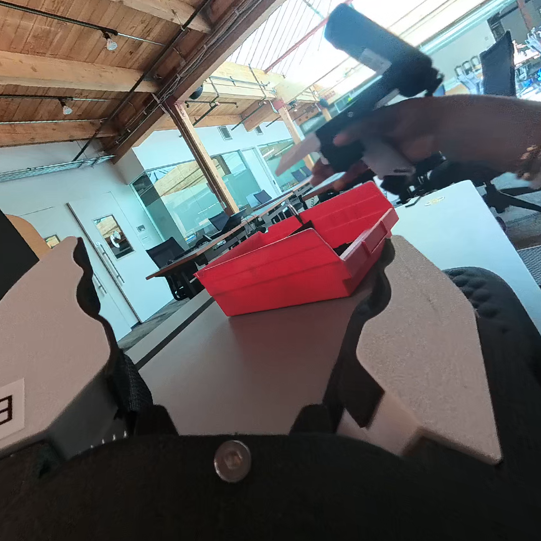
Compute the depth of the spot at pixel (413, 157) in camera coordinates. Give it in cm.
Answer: About 32.7 centimeters
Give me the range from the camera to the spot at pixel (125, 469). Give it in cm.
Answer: About 4.9 centimeters
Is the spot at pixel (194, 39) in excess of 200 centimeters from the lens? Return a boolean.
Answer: True
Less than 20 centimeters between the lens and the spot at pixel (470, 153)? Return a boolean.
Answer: False
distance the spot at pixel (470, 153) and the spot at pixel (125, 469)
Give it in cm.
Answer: About 35.1 centimeters
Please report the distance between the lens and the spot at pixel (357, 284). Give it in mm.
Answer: About 418 millimeters
